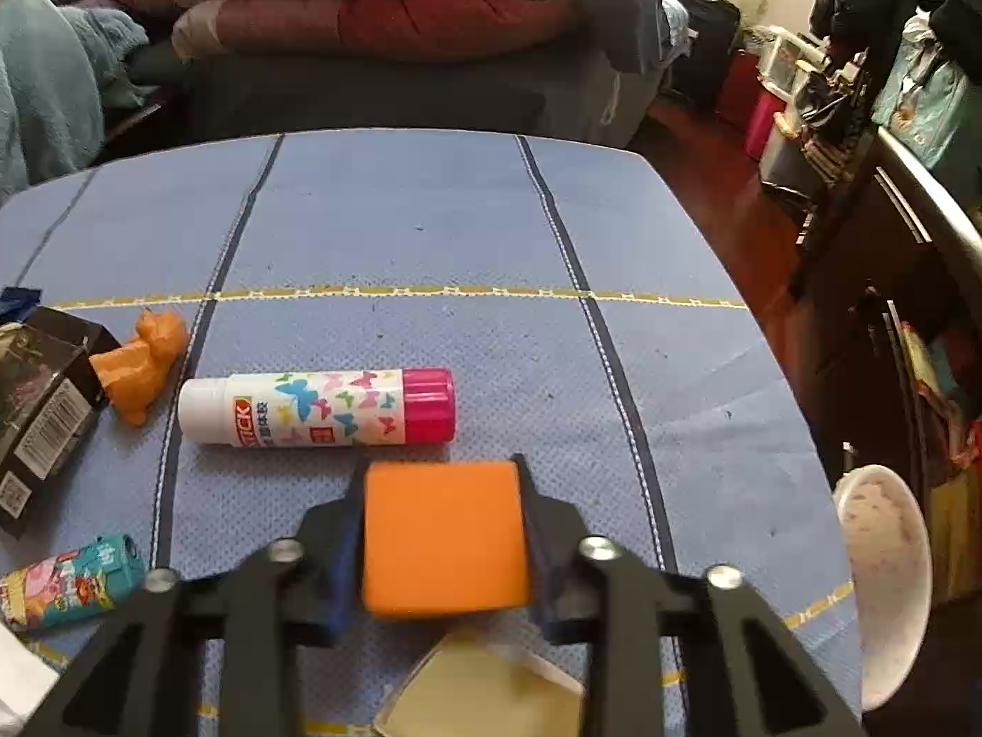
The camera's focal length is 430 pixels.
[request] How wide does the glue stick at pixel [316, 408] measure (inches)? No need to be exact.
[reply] ~1 in.
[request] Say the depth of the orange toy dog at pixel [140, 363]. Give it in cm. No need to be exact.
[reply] ~12 cm.
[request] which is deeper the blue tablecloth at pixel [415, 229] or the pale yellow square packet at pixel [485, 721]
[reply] The blue tablecloth.
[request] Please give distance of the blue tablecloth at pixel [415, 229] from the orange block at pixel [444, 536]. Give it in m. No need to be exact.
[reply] ~0.15 m.
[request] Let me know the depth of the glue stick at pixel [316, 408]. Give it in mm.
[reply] ~118 mm.
